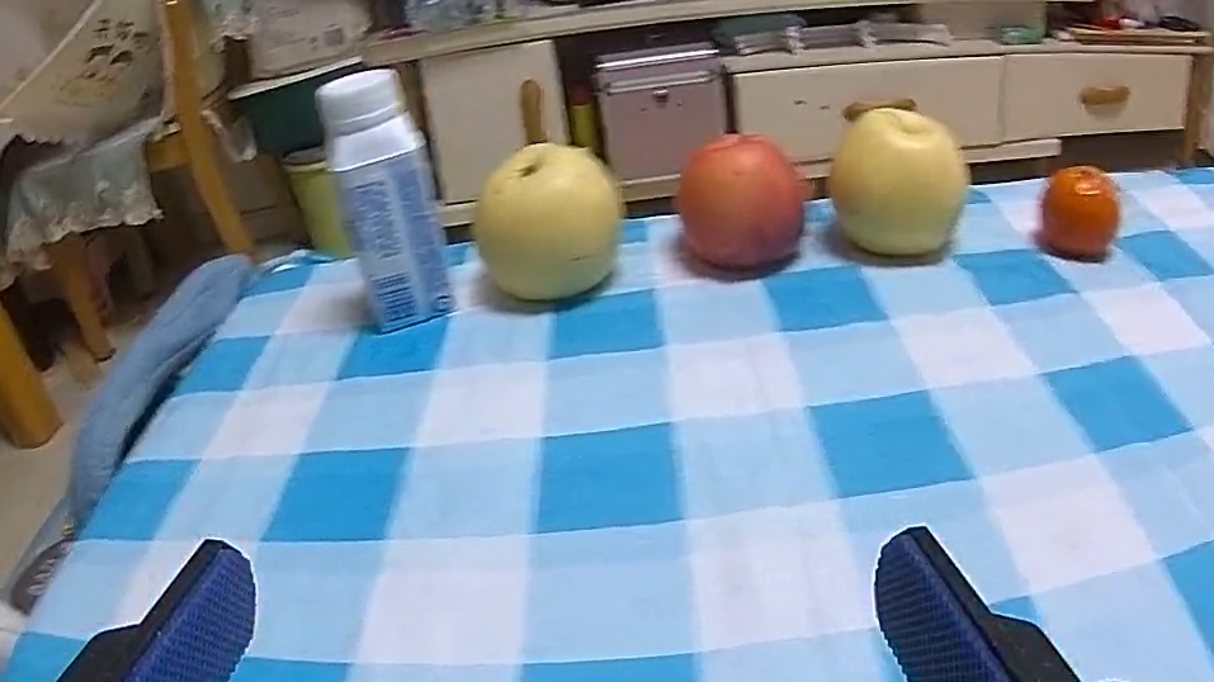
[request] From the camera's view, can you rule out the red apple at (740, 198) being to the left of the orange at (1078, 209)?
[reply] no
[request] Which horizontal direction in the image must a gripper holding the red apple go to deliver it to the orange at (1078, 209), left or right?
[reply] right
